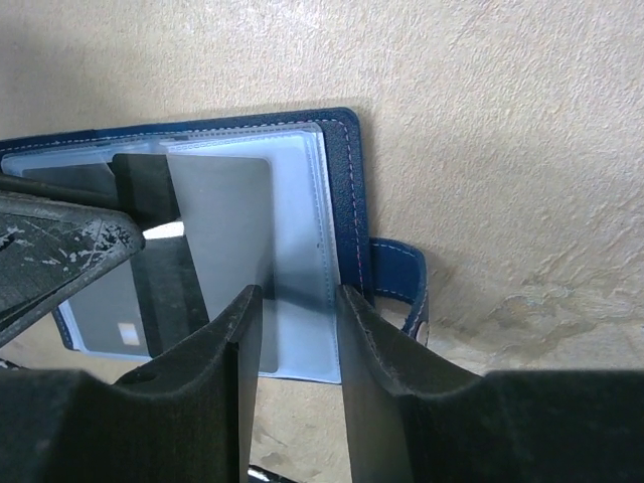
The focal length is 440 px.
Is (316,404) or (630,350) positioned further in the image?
(316,404)

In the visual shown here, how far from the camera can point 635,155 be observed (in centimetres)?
11.1

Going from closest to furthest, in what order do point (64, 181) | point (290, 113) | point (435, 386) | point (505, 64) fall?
point (435, 386) < point (505, 64) < point (290, 113) < point (64, 181)

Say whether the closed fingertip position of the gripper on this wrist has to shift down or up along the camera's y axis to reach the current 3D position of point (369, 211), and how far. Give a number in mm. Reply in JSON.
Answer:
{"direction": "up", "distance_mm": 27}

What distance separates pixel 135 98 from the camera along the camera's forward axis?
15.2 centimetres

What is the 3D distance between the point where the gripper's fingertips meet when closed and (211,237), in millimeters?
37

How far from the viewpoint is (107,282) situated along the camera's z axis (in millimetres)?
182

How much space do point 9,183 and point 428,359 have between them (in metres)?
0.139

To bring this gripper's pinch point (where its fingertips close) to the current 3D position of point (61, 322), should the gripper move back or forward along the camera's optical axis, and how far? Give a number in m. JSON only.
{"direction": "forward", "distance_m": 0.055}

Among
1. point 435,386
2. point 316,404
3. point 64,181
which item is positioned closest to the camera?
point 435,386

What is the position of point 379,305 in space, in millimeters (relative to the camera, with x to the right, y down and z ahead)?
(20, 22, 152)

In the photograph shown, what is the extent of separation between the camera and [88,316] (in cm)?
19.5

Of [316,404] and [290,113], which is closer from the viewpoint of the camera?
[290,113]

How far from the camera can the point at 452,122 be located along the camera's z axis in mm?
122

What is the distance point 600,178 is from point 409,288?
0.060 metres

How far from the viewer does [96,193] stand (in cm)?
15.1

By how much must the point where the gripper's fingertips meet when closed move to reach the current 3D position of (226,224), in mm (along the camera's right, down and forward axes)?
(-25, -24, 2)

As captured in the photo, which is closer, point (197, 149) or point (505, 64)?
point (505, 64)

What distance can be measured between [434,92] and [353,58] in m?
0.024

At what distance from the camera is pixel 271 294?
158 millimetres

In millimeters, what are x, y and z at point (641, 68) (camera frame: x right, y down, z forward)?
(74, -40, 104)

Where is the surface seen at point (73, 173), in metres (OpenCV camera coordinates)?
(-0.094, -0.026, 0.161)

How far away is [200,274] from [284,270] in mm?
35

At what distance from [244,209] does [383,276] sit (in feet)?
0.170

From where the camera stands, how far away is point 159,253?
0.165 meters

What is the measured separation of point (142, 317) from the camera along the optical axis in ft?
0.600

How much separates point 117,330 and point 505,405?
0.634ft
